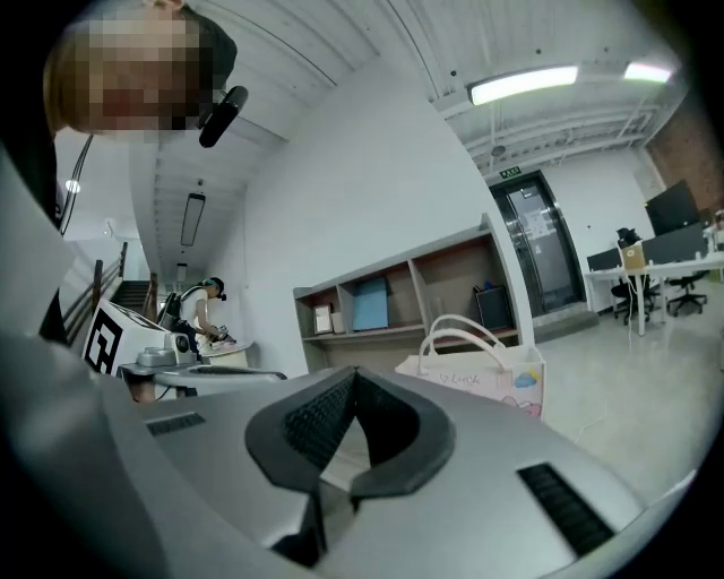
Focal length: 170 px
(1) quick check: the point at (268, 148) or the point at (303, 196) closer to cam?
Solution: Comparing the point at (268, 148) with the point at (303, 196), the nearer to the camera is the point at (303, 196).
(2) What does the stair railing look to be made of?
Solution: Wood, by its look.
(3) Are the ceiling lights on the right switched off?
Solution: No, they're lit.
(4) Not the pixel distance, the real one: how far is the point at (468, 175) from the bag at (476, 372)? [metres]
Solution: Between the point at (468, 175) and the bag at (476, 372), the distance is 0.657m.
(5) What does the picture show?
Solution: A fisheye view over a gripper's dark jaws shows a white-walled office with a low shelf, a pale handbag, desks on the right and people on the left.
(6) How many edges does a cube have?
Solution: A cube has twelve edges.
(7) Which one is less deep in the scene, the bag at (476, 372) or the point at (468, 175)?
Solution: In the depth comparison of the bag at (476, 372) and the point at (468, 175), the closer one is the bag at (476, 372).
